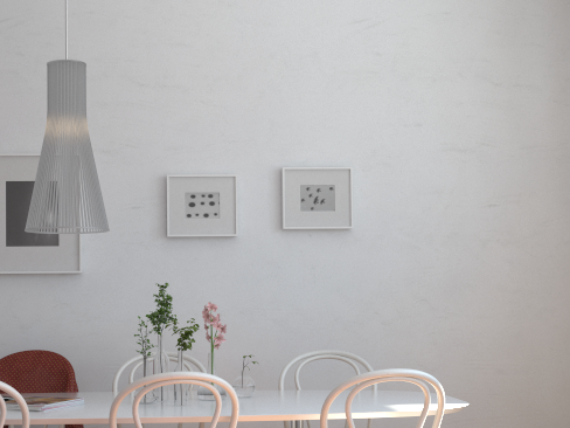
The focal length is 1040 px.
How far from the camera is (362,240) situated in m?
4.67

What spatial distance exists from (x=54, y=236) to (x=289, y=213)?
3.40 ft

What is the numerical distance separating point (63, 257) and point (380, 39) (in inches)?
67.8

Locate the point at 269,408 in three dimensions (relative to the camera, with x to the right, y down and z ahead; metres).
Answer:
(-0.05, 0.63, 3.35)

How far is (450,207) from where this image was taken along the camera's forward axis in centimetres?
473

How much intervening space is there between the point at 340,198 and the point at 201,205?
0.62 metres

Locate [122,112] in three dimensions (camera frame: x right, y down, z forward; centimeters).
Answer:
(-73, -45, 459)

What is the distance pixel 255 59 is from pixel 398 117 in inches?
27.4

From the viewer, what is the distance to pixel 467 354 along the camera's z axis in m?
4.68

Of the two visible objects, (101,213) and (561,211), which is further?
(561,211)

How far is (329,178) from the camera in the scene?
4.63 m

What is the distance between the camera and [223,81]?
465 cm

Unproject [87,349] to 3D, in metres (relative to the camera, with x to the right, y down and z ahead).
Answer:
(-0.87, 0.59, 4.48)

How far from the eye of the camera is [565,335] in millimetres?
4744

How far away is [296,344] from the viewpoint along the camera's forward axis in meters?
4.59

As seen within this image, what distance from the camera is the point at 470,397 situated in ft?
15.3

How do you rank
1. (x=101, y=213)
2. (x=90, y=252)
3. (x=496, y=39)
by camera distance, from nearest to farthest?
1. (x=101, y=213)
2. (x=90, y=252)
3. (x=496, y=39)

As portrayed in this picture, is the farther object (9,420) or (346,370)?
(346,370)

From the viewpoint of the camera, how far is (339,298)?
182 inches

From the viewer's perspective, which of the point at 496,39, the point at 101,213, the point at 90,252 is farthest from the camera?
the point at 496,39

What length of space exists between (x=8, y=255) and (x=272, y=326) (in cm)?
120

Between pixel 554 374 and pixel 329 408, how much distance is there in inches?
68.4

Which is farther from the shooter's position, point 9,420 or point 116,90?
point 116,90
